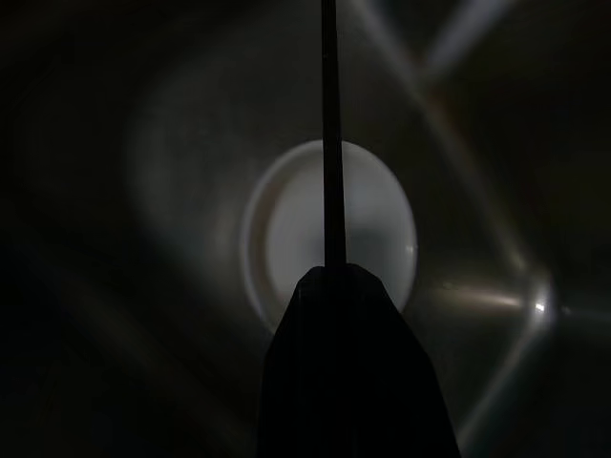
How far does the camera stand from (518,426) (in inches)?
13.08

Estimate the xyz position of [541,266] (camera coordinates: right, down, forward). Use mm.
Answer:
(215, 41, 347)

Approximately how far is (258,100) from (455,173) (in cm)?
17.9

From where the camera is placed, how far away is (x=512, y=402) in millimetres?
346

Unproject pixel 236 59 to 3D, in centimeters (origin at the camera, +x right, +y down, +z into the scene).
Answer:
(-4.8, -11.4, 27.3)

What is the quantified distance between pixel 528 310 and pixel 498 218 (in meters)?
0.10

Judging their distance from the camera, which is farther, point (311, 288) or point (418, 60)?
point (418, 60)

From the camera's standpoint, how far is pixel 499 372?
35.5 centimetres

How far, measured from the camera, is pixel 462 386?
0.35m

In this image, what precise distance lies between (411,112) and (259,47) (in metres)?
0.13

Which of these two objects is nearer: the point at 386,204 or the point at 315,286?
the point at 315,286

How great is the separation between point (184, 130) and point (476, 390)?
335 millimetres

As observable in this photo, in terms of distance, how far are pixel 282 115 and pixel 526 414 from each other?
1.080ft

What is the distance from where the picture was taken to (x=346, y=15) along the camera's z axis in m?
0.30

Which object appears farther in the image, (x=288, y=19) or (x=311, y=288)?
(x=288, y=19)

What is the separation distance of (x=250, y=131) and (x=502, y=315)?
283 millimetres

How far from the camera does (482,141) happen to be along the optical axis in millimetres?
318

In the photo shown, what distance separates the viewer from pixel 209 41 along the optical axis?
26.5 cm

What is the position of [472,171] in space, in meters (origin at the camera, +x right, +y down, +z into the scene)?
(0.144, -0.043, 0.332)

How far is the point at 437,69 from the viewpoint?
303 mm

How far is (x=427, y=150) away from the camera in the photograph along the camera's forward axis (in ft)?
1.07
